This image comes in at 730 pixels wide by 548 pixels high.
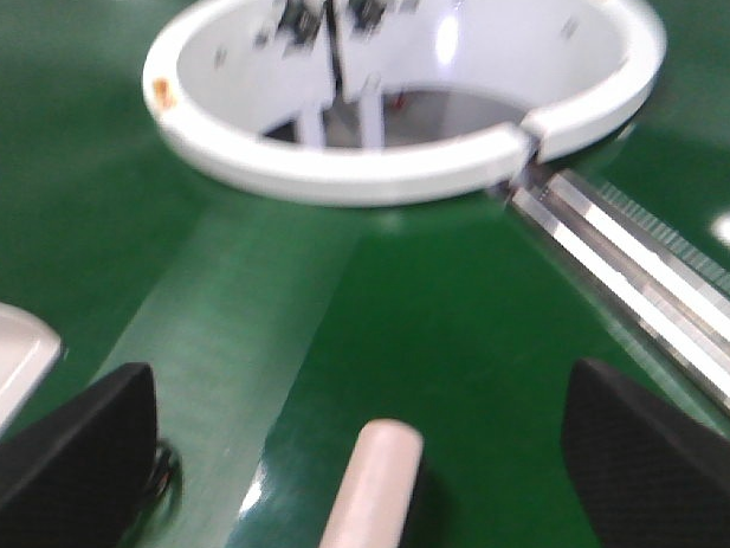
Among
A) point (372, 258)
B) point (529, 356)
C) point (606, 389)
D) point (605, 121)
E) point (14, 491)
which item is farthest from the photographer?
point (605, 121)

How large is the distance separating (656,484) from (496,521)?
31.4 centimetres

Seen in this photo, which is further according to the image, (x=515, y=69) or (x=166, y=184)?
(x=515, y=69)

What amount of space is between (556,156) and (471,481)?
0.378 meters

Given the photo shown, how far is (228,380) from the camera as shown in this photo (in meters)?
0.451

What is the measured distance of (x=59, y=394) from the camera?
44.7cm

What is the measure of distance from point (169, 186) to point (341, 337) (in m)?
0.281

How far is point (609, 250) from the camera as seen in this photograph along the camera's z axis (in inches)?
21.17

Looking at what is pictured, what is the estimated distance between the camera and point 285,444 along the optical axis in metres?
0.413

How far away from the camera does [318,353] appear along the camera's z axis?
0.466 meters

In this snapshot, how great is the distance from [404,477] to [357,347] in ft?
0.478

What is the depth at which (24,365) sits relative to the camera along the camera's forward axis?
1.518ft

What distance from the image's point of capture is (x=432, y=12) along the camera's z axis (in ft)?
3.180

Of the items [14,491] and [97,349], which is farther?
[97,349]

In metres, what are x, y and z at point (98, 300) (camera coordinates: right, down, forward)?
(-0.232, 0.023, 0.514)

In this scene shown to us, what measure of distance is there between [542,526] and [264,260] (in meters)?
0.313

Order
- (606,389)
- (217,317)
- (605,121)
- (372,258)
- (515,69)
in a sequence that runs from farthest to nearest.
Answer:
(515,69), (605,121), (372,258), (217,317), (606,389)

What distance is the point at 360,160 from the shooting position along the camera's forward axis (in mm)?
571

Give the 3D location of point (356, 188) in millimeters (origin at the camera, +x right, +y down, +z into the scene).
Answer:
(-8, -81, 552)

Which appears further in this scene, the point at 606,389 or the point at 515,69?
the point at 515,69

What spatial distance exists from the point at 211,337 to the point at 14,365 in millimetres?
151

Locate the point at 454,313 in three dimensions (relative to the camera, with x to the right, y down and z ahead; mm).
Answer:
(75, 33, 489)

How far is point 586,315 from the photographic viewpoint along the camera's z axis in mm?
484
